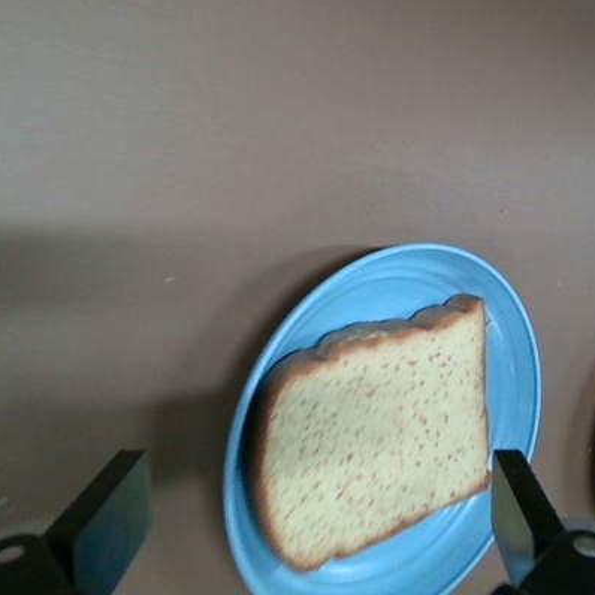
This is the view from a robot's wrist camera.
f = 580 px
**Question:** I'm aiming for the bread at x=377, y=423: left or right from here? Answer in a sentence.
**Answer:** I'd say right.

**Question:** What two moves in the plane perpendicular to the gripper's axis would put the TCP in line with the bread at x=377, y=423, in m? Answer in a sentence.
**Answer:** Move the gripper 0.019 m right and 0.038 m down.

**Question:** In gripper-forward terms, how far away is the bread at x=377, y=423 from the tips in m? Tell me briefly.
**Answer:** 0.120 m forward.

